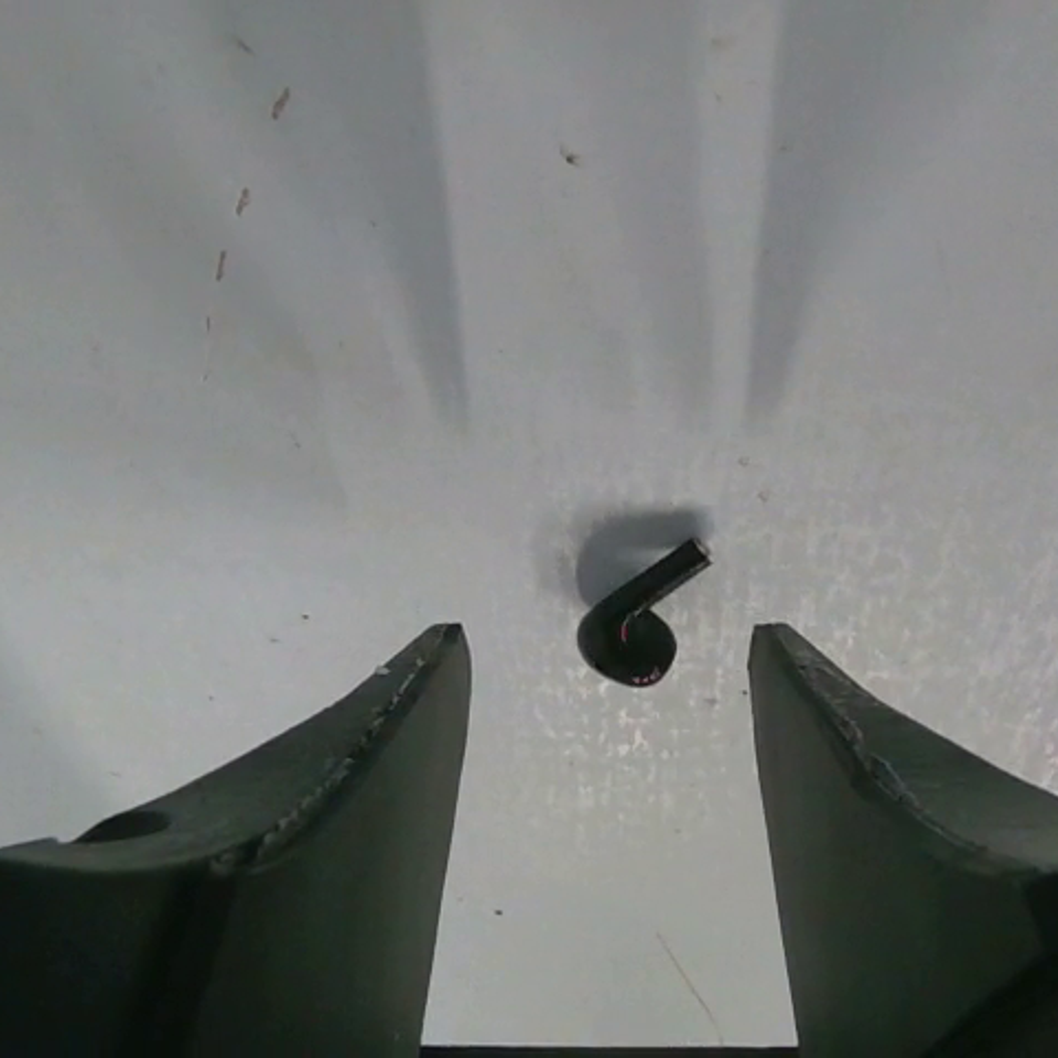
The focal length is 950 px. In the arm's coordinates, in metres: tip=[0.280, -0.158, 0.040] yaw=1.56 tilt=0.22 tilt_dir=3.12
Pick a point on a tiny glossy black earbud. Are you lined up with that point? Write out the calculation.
Tiny glossy black earbud: at (640, 622)
Going straight down, the gripper lands at: (608, 535)
Error right in the image ~ 0.005 m
Error up in the image ~ -0.020 m
Image right, in the arm's axes = (cos(yaw), sin(yaw)) = (cos(1.56), sin(1.56)) = (0.011, 1.000)
Image up, in the arm's axes = (-sin(yaw), cos(yaw)) = (-1.000, 0.011)
Move = error right * image right + error up * image up = 0.005 * (0.011, 1.000) + (-0.020) * (-1.000, 0.011) = (0.020, 0.005) m
Target = tip + move = (0.280, -0.158) + (0.020, 0.005) = (0.300, -0.153) m
Length of the move = sqrt(0.020**2 + 0.005**2) = 0.021 m
Lined up (within 0.02 m)? 0.021 >= 0.02, so no
